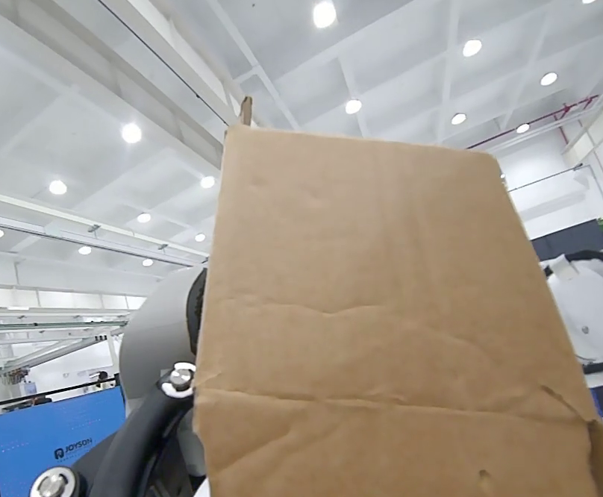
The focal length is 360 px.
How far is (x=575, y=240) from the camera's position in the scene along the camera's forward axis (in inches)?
240.51

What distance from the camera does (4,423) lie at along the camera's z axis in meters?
2.13

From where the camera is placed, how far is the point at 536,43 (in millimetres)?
11147

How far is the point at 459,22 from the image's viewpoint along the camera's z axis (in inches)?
385.18

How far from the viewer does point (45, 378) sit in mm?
7002
